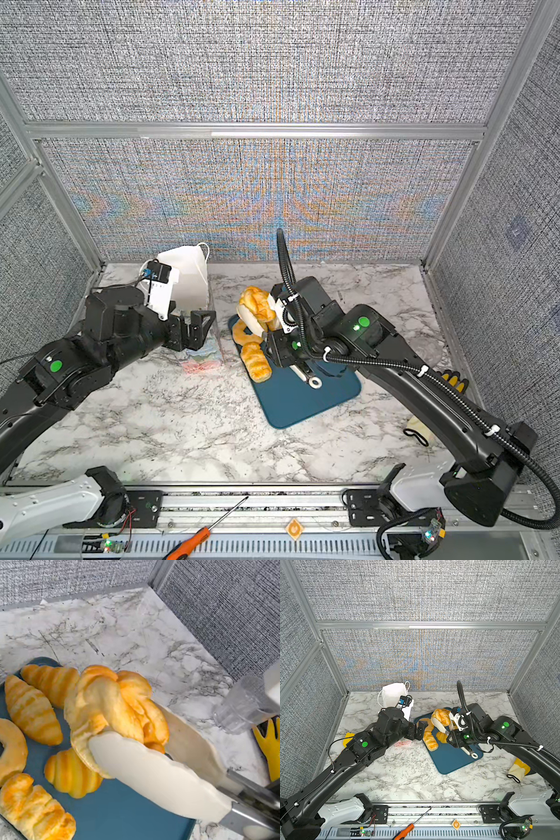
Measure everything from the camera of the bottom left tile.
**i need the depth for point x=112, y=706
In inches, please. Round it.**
Close to 8 in.

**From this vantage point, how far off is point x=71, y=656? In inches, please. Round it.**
Roughly 23 in from the viewpoint.

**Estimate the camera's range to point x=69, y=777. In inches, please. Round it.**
Maybe 15 in.

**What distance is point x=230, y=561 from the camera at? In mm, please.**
It's 756 mm away.

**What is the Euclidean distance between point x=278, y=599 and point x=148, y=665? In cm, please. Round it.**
Roughly 30 cm in a straight line.

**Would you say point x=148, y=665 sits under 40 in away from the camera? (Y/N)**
Y.

